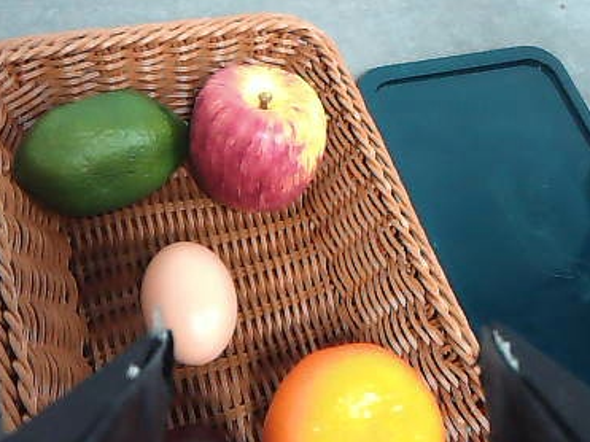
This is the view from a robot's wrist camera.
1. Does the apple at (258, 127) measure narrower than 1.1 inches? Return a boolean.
false
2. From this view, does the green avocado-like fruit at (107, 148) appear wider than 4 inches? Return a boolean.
false
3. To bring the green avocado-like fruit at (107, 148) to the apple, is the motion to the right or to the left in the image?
right
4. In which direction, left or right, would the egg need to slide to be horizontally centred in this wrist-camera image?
right
